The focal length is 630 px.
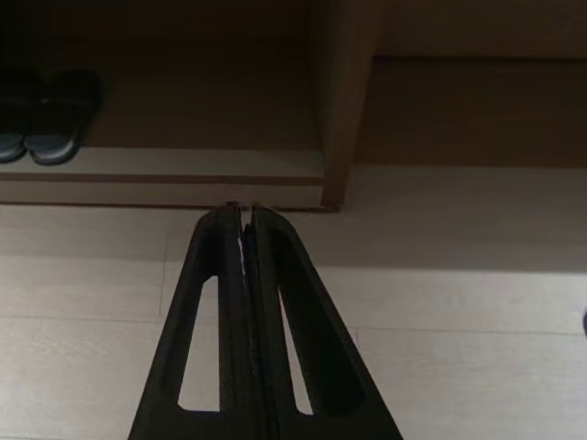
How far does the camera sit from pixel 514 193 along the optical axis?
1195 millimetres

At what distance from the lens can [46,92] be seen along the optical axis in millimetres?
1132

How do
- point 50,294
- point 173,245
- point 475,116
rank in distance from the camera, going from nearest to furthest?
point 50,294 < point 173,245 < point 475,116

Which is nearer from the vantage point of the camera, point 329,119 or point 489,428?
point 489,428

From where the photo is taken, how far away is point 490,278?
1040mm

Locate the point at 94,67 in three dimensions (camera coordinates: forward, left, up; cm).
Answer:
(126.0, 41.0, 31.6)

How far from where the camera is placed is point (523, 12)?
1459 millimetres

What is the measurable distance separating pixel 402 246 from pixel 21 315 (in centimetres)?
61.7

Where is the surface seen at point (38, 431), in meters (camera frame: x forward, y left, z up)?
(0.755, 0.328, -0.274)

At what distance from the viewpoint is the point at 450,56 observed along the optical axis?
1512 millimetres

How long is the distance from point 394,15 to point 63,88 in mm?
728

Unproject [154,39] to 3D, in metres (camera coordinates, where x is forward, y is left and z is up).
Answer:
(1.353, 0.304, 0.393)

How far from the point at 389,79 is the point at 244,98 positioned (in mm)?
376

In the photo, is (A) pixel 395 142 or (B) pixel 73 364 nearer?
(B) pixel 73 364

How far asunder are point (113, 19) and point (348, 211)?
677 mm

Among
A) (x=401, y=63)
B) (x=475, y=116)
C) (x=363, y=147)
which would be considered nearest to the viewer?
(x=363, y=147)

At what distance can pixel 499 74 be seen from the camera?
1485 millimetres

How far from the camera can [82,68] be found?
1245 mm

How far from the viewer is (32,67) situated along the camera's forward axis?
1239 millimetres

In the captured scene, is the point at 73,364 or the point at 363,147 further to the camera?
the point at 363,147

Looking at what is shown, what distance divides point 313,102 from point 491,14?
1.676ft

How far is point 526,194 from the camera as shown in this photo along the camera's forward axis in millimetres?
1198

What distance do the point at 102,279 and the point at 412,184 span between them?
1.910 feet
